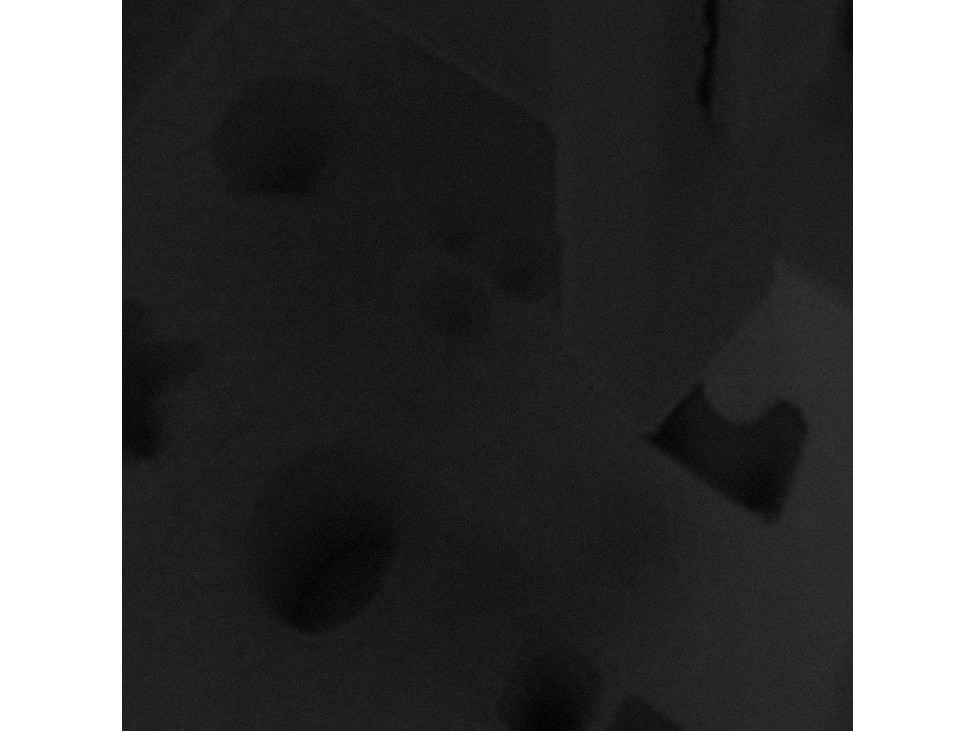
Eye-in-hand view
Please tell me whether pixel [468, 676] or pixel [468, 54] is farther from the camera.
pixel [468, 54]
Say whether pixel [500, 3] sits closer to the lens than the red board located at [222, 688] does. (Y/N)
N
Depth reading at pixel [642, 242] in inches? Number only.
6.1
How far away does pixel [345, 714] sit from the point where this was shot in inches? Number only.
9.6
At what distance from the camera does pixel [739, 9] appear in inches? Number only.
4.7
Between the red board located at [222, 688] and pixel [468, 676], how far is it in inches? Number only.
2.2
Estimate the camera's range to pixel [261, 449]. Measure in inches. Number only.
10.6
